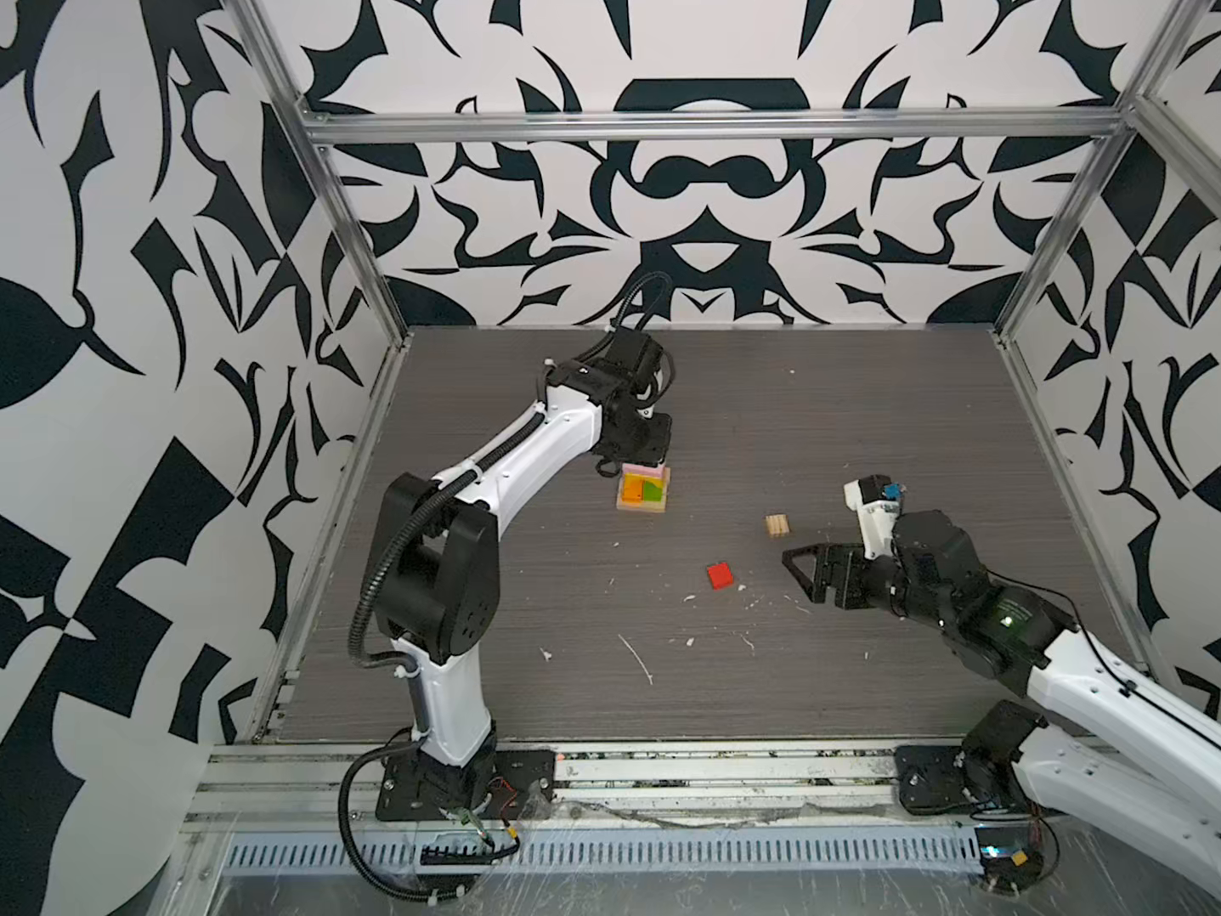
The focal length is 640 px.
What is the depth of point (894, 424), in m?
1.102
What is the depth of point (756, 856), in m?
0.714
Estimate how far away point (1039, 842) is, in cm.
71.7
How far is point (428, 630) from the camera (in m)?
0.489
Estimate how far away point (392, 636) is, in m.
0.531
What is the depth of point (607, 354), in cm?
73.9
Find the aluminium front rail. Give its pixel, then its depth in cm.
(652, 809), 74.5 cm
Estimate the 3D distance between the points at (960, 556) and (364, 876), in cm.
70.0
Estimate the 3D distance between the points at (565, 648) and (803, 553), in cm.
35.4
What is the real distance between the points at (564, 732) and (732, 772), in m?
0.210
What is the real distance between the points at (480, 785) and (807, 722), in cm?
39.2
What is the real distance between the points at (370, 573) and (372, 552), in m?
0.019
